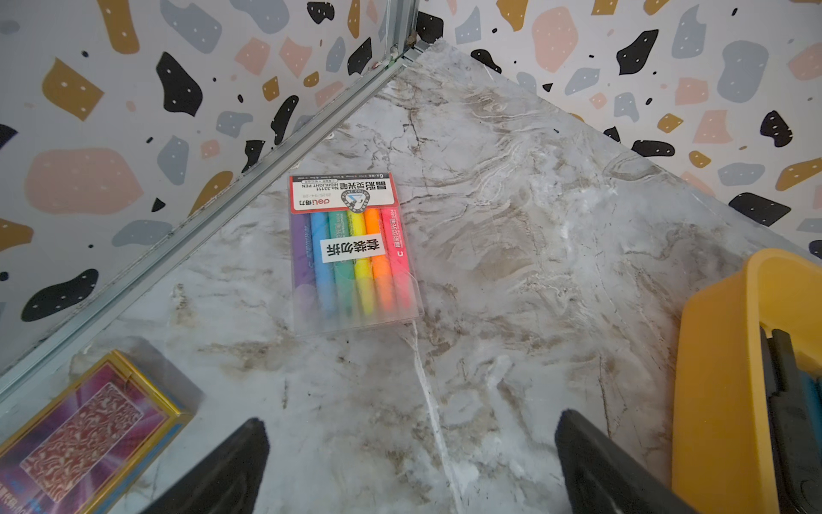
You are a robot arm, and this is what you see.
The rainbow-striped highlighter packet at pixel (355, 282): left or right of the hand?
A. right
B. left
B
How far does the hand have to reach forward to get level with the rainbow-striped highlighter packet at pixel (355, 282)?
A. 3 in
B. 8 in
C. 5 in
C
